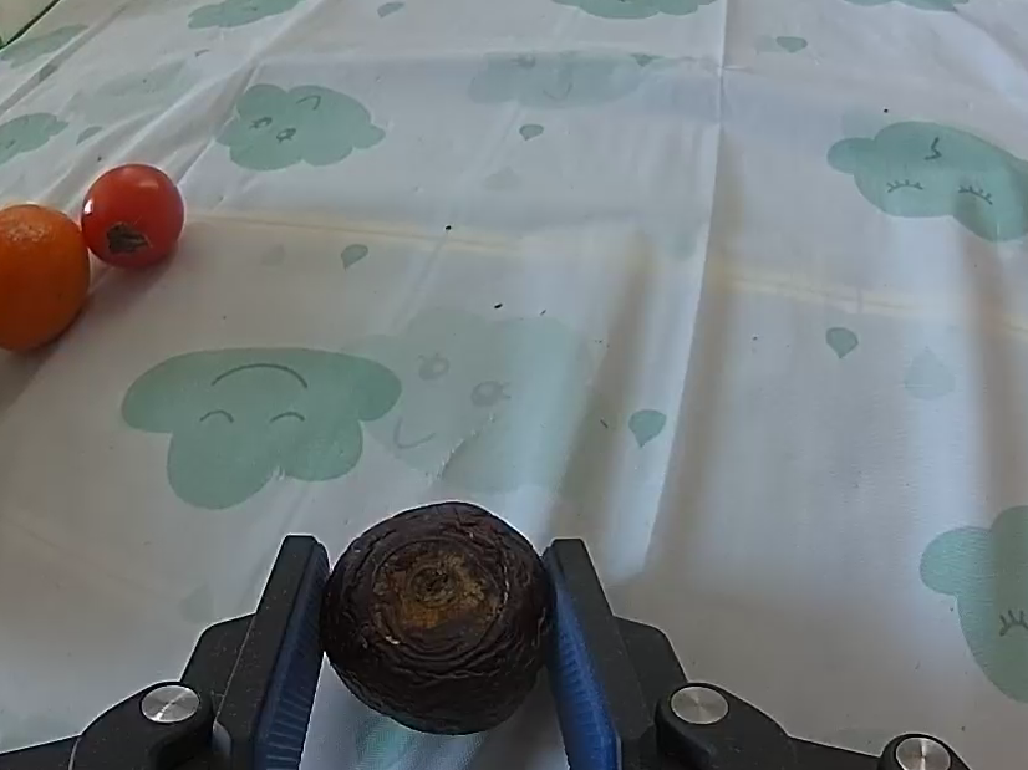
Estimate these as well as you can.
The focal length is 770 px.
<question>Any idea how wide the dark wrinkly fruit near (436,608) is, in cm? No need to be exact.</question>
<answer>3 cm</answer>
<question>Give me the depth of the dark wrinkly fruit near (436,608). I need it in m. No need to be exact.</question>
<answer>0.11 m</answer>
